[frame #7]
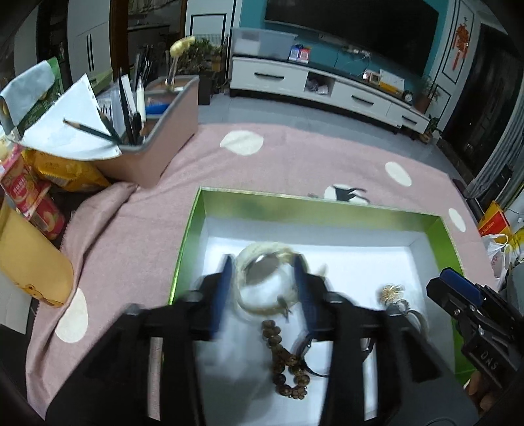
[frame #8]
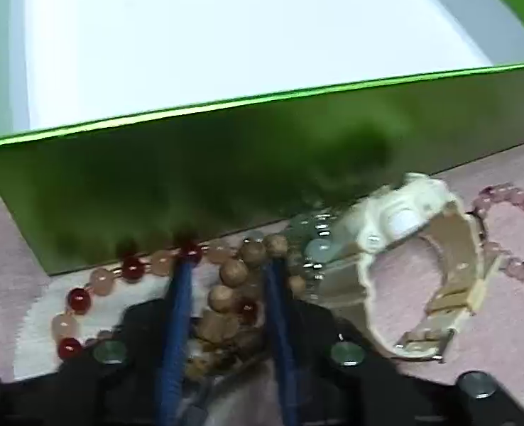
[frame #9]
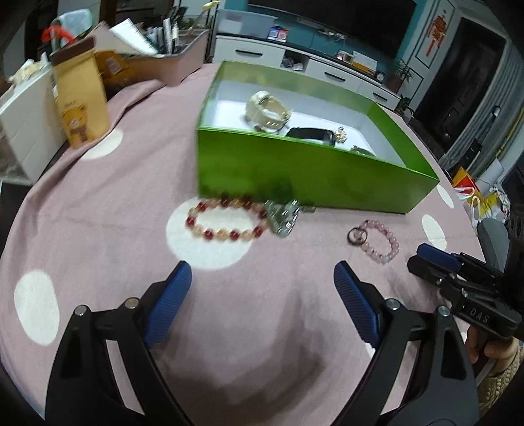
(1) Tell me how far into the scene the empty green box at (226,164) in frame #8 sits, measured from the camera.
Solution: 103mm
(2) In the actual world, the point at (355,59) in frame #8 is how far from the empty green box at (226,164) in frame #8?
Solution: 138mm
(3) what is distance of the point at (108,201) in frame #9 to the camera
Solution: 148mm
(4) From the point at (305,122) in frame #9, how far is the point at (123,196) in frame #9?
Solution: 281mm
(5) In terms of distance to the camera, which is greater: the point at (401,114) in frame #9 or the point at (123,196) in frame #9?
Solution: The point at (401,114) in frame #9
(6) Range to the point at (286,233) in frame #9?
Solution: 172mm
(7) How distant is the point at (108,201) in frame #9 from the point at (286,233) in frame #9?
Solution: 168mm
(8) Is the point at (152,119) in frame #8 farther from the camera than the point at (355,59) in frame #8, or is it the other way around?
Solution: The point at (355,59) in frame #8
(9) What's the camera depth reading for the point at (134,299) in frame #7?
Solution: 148mm
